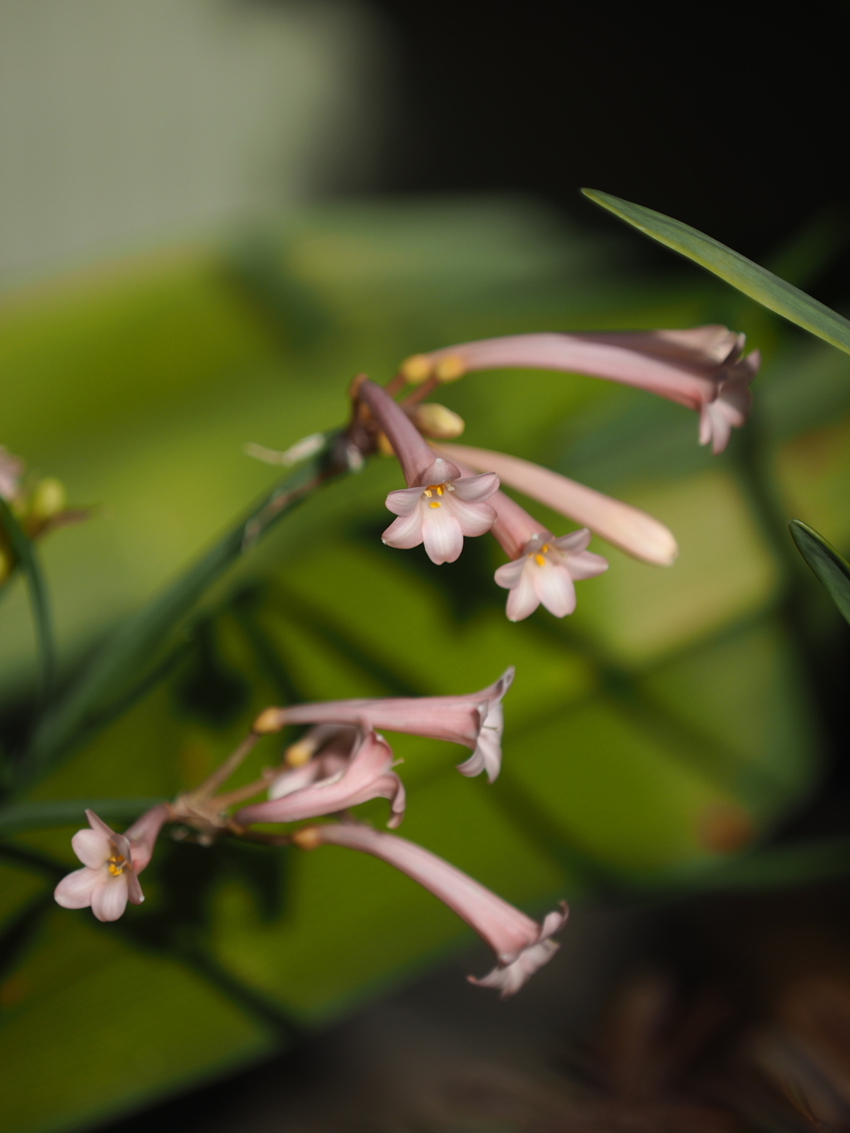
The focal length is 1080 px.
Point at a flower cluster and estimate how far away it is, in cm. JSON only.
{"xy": [332, 791], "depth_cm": 9.9}
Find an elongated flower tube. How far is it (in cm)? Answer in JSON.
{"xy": [629, 363], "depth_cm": 11.7}
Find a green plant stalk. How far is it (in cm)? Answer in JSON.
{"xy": [164, 617], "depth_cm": 11.6}
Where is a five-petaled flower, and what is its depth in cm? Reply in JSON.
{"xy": [459, 897], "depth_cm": 10.8}
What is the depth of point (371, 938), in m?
0.145
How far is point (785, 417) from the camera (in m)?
0.157
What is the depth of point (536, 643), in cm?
15.0
